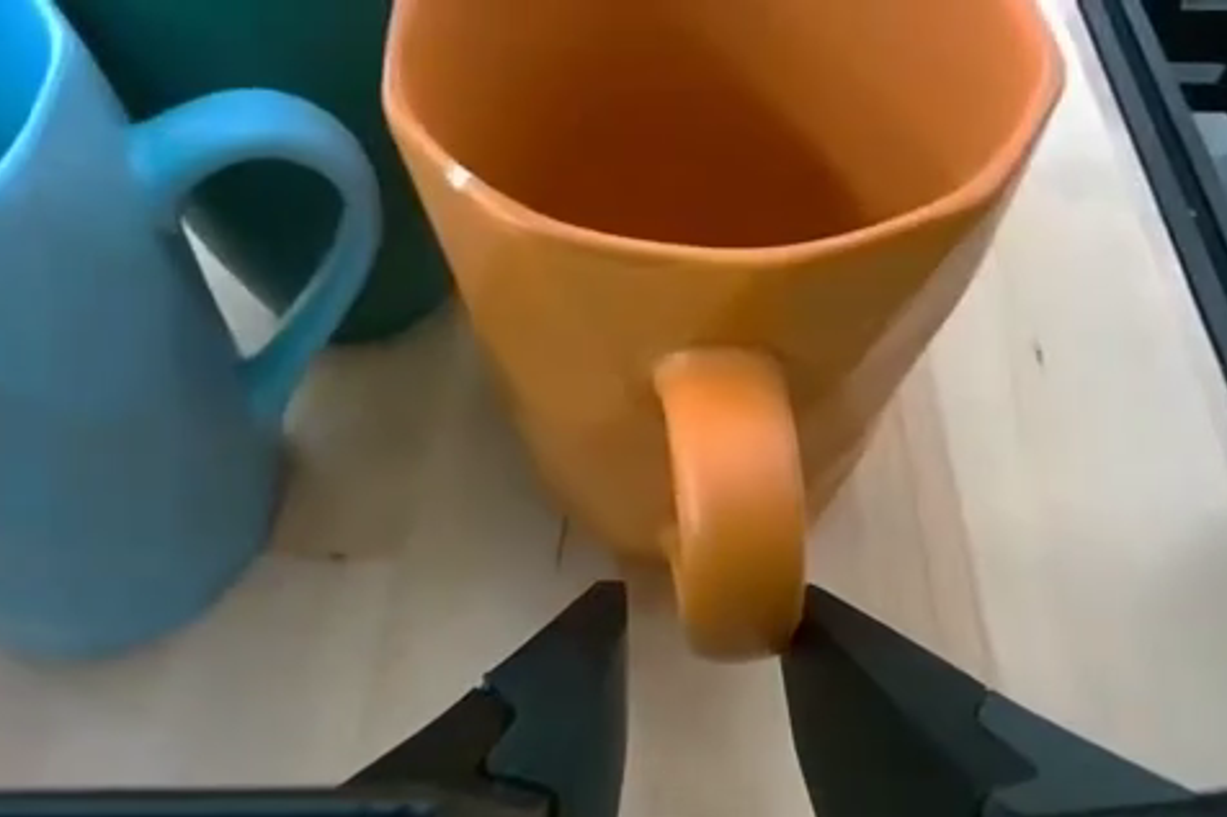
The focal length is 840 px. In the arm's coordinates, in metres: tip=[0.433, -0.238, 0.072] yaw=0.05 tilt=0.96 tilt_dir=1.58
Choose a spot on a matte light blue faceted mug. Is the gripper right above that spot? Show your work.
Matte light blue faceted mug: at (42, 411)
Spot straight below the gripper: (708, 616)
Offset right in the picture ~ -0.090 m
Offset up in the picture ~ 0.024 m
Picture right, in the arm's axes = (cos(yaw), sin(yaw)) = (cos(0.05), sin(0.05)) = (0.999, 0.050)
Picture up, in the arm's axes = (-sin(yaw), cos(yaw)) = (-0.050, 0.999)
Move = offset right * picture right + offset up * picture up = -0.090 * (0.999, 0.050) + 0.024 * (-0.050, 0.999) = (-0.091, 0.019) m
Goal = tip + move = (0.433, -0.238) + (-0.091, 0.019) = (0.342, -0.219) m
Distance to move = sqrt((-0.091)**2 + 0.019**2) = 0.093 m
Lined up (within 0.02 m)? 0.093 >= 0.02, so no
